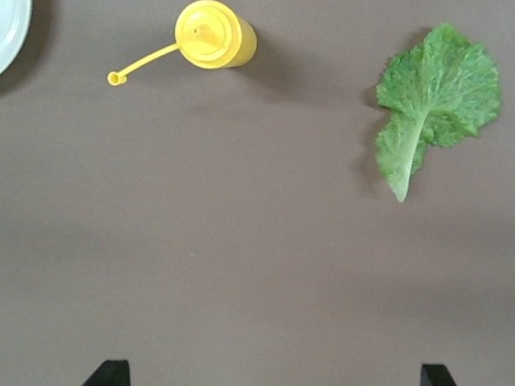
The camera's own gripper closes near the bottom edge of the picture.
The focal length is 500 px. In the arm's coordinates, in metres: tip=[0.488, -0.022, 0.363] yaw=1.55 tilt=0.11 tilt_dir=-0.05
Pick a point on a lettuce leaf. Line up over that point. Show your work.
Lettuce leaf: pixel (437, 99)
Going straight down, the gripper lands at: (299, 174)
Gap right in the image ~ 0.137 m
Gap up in the image ~ 0.078 m
Image right, in the arm's axes = (cos(yaw), sin(yaw)) = (cos(1.55), sin(1.55)) = (0.021, 1.000)
Image up, in the arm's axes = (-sin(yaw), cos(yaw)) = (-1.000, 0.021)
Move = gap right * image right + gap up * image up = 0.137 * (0.021, 1.000) + 0.078 * (-1.000, 0.021) = (-0.075, 0.139) m
New position = tip + move = (0.488, -0.022) + (-0.075, 0.139) = (0.413, 0.117) m
Length of the move = sqrt((-0.075)**2 + 0.139**2) = 0.158 m
Lined up before the move (within 0.02 m)? 0.158 >= 0.02, so no
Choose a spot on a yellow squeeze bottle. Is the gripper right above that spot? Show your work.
Yellow squeeze bottle: pixel (212, 32)
Going straight down, the gripper lands at: (299, 174)
Gap right in the image ~ -0.056 m
Gap up in the image ~ 0.130 m
Image right, in the arm's axes = (cos(yaw), sin(yaw)) = (cos(1.55), sin(1.55)) = (0.021, 1.000)
Image up, in the arm's axes = (-sin(yaw), cos(yaw)) = (-1.000, 0.021)
Move = gap right * image right + gap up * image up = -0.056 * (0.021, 1.000) + 0.130 * (-1.000, 0.021) = (-0.131, -0.053) m
New position = tip + move = (0.488, -0.022) + (-0.131, -0.053) = (0.357, -0.075) m
Length of the move = sqrt((-0.131)**2 + (-0.053)**2) = 0.141 m
Lined up (within 0.02 m)? 0.141 >= 0.02, so no
